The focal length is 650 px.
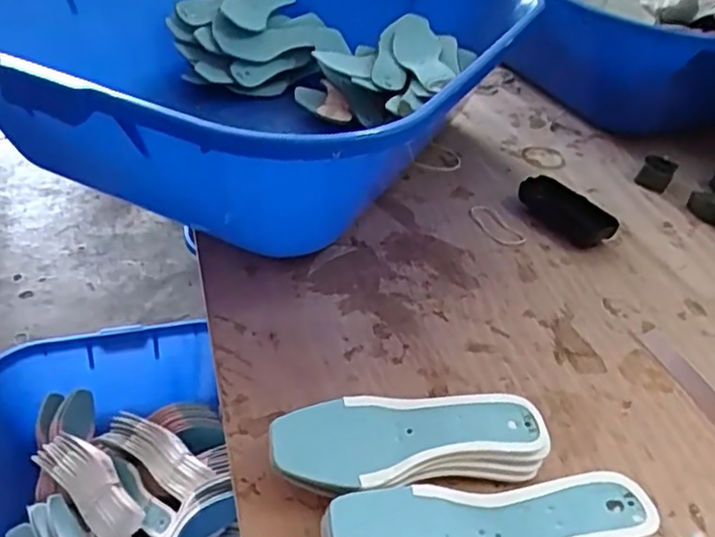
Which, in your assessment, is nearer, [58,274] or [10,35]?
[10,35]

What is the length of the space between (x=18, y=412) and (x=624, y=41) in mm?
1125

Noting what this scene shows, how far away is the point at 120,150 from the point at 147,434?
0.733 metres

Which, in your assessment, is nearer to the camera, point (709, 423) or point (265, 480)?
point (265, 480)

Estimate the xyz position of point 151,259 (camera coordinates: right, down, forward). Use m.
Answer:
(-0.525, -0.024, 1.668)

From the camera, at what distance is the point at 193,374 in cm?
128.0

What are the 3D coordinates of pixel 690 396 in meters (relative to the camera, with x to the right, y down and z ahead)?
(0.270, 0.104, 0.531)

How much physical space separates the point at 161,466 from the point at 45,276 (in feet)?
2.304

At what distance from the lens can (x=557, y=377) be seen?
1.738 feet

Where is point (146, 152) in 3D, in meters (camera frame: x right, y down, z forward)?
(-0.160, -0.088, 0.497)

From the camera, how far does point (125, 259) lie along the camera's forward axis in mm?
1665

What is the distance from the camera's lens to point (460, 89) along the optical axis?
0.551m

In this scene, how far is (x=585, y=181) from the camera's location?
0.808m

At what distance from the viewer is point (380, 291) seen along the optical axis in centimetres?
59.3

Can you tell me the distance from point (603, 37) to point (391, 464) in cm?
64.9

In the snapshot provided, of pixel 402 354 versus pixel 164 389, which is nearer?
pixel 402 354

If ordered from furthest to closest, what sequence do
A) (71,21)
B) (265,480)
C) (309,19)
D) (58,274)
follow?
(58,274) > (309,19) > (71,21) > (265,480)

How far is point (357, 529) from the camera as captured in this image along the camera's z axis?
1.178 feet

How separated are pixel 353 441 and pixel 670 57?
0.650m

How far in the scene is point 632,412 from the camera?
1.673ft

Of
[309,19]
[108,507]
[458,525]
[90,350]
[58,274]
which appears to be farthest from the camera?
[58,274]

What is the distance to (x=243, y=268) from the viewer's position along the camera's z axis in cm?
59.0

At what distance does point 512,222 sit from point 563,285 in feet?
0.354
